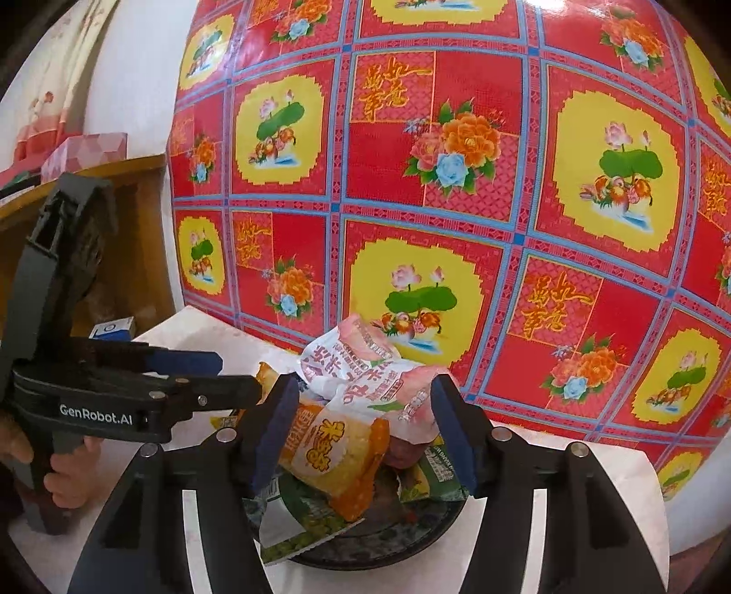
(1) Tell me the distance between the camera and the point at (393, 225). Answer in a sentence.
Solution: Measured from the camera, the point at (393, 225) is 21.2 centimeters away.
(2) Tell me the distance between the camera and the point at (192, 509). Answer in a sentence.
Solution: Measured from the camera, the point at (192, 509) is 12.1 centimeters away.
(3) Tell me the distance between the camera and the point at (443, 251). Answer in a sentence.
Solution: Measured from the camera, the point at (443, 251) is 20.4 centimeters away.
(4) Tell me the distance between the camera and the point at (393, 511). Answer in a sentence.
Solution: Measured from the camera, the point at (393, 511) is 13.1 centimeters away.
